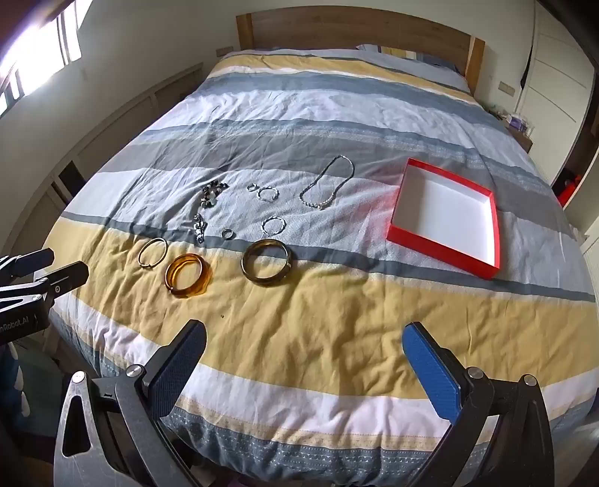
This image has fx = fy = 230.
- depth of pixel <258, 118> relative to pixel <473, 191>, how much more
Give it in cm.
= 23.1
- What is the direct line distance between pixel <439, 390> and pixel <258, 118>? Give it in cm.
= 74.7
- Depth to pixel <439, 390>, please. Give it in cm.
= 6.9
- Looking at this photo, what's the depth of pixel <485, 216>? Give it in cm.
= 36.6
- Determine the distance from pixel <473, 191> to pixel <459, 132>. Give it in cm.
= 37.1
- Pixel <433, 330> from pixel <485, 216>, distance? Give it in cm.
= 28.6
- Which of the two, pixel <433, 330> or pixel <459, 132>, is further from the camera?
= pixel <459, 132>
- Guess how far pixel <367, 301> is from the lens. Give it in cm.
= 29.8
